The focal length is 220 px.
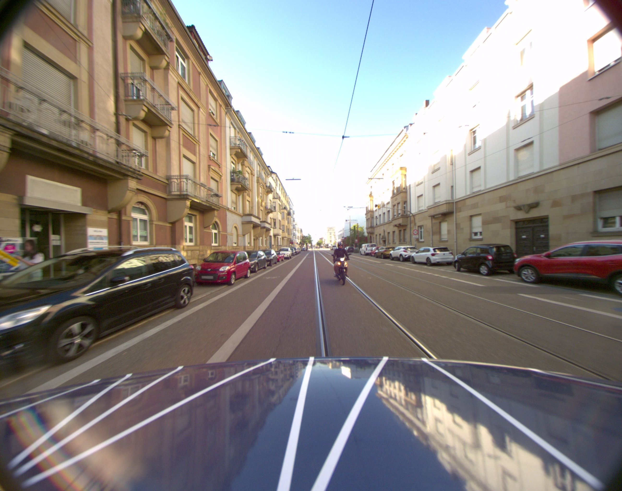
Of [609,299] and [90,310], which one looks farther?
[609,299]

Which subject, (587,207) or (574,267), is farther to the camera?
(587,207)

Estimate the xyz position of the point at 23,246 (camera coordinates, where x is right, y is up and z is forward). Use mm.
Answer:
(-6955, 47, 5267)

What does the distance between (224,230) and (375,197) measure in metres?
32.8

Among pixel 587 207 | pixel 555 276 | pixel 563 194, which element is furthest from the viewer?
pixel 563 194

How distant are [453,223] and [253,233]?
68.5ft

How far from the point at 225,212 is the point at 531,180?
68.7 ft

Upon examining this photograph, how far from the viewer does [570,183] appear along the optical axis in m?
10.4

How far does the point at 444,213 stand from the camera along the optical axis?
64.4ft

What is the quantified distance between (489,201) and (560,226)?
4.88 meters

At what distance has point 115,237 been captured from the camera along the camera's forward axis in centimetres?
844

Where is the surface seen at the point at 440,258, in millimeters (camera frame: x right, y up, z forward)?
(9303, -776, 15797)

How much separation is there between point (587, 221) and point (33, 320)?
17.7 m

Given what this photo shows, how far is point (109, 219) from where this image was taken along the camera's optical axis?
26.8ft

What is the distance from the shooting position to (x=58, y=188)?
20.8ft

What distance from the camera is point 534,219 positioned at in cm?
1224

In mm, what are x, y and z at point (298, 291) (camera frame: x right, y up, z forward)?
(-526, -1629, 8149)

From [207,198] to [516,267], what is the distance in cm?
1740

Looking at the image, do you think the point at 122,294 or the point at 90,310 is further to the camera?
the point at 122,294

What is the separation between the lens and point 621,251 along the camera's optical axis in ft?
20.1

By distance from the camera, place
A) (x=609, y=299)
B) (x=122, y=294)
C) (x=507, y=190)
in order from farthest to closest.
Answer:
(x=507, y=190) → (x=609, y=299) → (x=122, y=294)

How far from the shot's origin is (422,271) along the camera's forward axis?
14.0m

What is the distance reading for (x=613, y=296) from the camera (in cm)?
620
